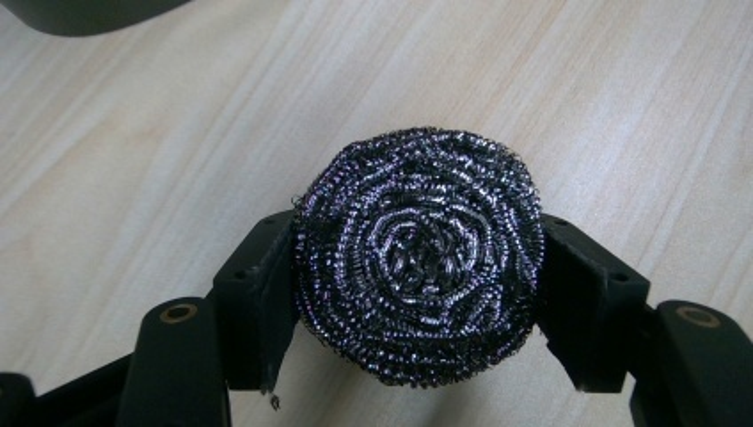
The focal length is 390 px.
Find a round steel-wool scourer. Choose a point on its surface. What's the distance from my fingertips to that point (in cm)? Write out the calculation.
Where the fingertips would meet: at (409, 239), depth ≈ 11.4 cm
Round steel-wool scourer: at (420, 232), depth ≈ 6.9 cm
Forward = object depth − fingertip depth = 6.9 − 11.4 = -4.5 cm
Right of the fingertips ≈ -0.2 cm
Down from the fingertips ≈ -0.4 cm
Distance = √(forward² + right² + down²) = √((-4.5)² + (-0.2)² + (-0.4)²) = 4.5 cm
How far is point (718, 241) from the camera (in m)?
0.123
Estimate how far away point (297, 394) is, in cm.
11.6
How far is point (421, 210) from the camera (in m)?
0.069
